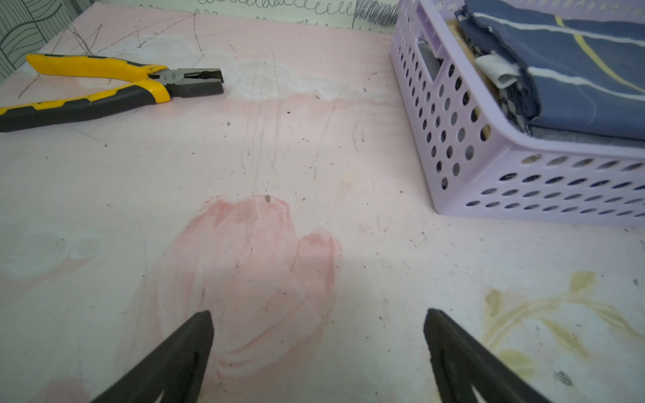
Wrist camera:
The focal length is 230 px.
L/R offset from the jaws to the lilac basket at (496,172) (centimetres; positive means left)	-10.0
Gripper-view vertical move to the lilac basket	up
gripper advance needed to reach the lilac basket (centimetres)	5.8
